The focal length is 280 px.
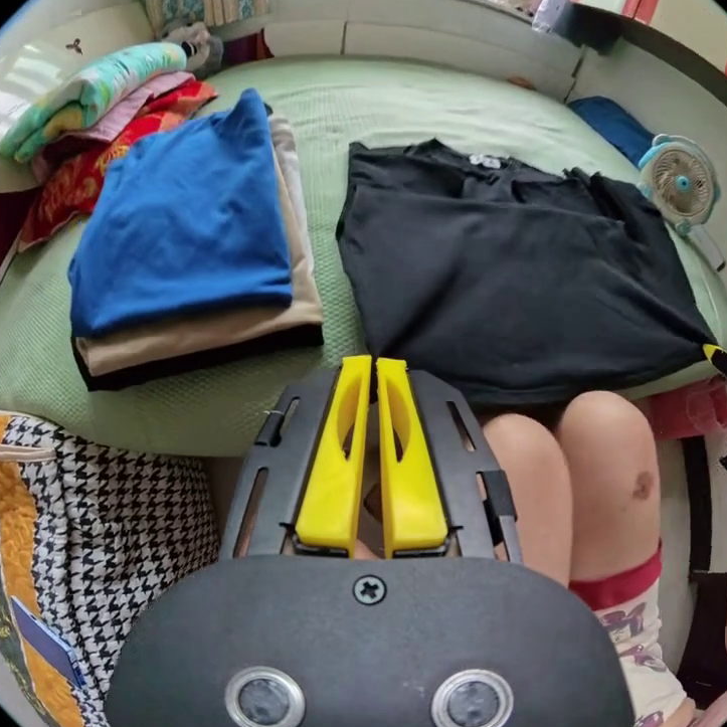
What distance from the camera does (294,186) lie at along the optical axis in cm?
31.4

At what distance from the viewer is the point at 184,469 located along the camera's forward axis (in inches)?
20.15

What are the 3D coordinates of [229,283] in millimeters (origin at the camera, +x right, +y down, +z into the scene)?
(-132, -80, 257)

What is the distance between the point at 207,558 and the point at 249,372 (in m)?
0.58

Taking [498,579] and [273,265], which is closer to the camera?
[498,579]

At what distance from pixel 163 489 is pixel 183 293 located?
41.9cm

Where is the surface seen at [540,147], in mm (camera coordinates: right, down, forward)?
(487, -618, 560)

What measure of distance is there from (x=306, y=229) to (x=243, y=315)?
136 millimetres

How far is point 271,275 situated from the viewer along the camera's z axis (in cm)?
27.6

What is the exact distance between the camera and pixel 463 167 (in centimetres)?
46.1

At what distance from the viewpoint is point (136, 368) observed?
23.6 centimetres

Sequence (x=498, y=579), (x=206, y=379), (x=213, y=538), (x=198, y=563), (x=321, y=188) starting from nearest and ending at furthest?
(x=498, y=579) < (x=206, y=379) < (x=321, y=188) < (x=198, y=563) < (x=213, y=538)

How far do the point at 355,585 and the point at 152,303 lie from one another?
285 millimetres

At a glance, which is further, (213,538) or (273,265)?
(213,538)

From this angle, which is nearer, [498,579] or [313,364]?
[498,579]

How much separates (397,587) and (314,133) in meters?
0.70

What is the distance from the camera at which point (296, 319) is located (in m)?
0.28

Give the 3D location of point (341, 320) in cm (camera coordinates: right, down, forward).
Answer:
(-2.7, -5.2, 33.7)

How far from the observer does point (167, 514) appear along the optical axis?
426 millimetres

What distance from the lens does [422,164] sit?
41.9 centimetres

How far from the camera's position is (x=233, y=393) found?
0.30 metres

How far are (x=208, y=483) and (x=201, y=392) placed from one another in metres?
0.50

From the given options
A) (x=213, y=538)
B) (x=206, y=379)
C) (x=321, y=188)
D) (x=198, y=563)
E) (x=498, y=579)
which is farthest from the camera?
(x=213, y=538)
